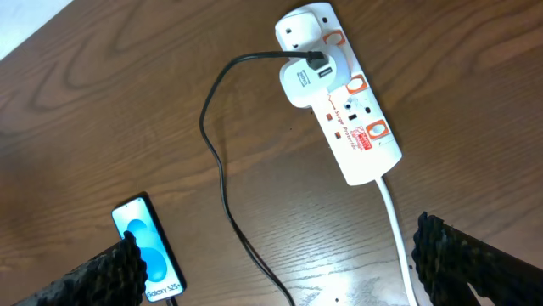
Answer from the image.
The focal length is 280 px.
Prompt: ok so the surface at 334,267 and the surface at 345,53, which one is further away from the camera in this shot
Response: The surface at 334,267 lies farther out.

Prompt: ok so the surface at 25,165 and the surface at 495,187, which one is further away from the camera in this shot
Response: The surface at 25,165 lies farther out.

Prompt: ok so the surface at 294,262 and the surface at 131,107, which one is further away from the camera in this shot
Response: The surface at 131,107 lies farther out.

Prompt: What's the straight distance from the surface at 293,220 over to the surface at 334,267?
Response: 76 millimetres or so.

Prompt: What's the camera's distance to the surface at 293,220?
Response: It's 353 millimetres away.

